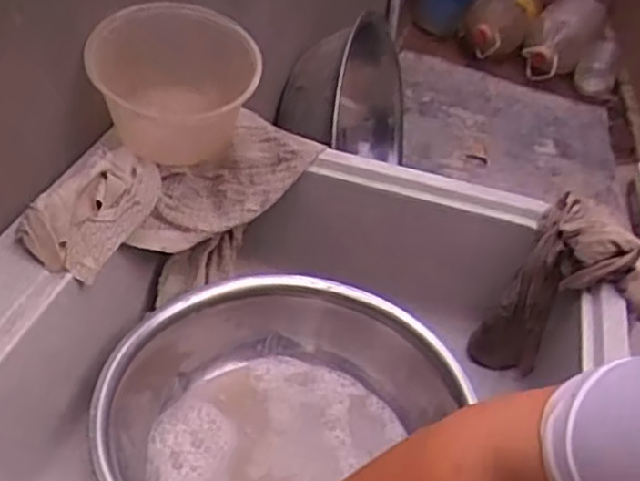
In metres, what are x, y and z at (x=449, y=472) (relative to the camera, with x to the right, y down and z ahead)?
(0.061, 0.109, 0.334)

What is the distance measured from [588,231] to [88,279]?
0.463m

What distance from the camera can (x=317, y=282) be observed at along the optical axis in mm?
780

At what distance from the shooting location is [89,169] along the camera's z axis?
2.136 feet

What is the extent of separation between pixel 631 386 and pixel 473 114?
6.929 ft

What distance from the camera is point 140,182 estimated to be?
688 mm

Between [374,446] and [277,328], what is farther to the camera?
[277,328]

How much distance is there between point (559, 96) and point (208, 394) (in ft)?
7.209

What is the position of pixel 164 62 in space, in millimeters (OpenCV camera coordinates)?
(-166, -190, 758)

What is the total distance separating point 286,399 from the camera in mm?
768

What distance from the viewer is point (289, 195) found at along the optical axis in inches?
30.22

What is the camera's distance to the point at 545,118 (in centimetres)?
246.7

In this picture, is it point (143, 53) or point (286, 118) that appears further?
point (286, 118)

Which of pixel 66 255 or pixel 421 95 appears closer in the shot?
pixel 66 255

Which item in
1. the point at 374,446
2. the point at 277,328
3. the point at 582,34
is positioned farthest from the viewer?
the point at 582,34

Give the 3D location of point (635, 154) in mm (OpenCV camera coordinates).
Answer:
(1046, -285, 2373)

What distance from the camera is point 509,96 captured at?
244.0 centimetres

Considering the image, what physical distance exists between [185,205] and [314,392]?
9.69 inches

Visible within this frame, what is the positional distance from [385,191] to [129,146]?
271 mm

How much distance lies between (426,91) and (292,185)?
63.39 inches

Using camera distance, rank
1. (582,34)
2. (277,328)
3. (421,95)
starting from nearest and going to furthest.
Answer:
(277,328)
(421,95)
(582,34)

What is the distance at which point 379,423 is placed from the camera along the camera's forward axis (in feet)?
2.469

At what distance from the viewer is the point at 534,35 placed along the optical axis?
103.19 inches
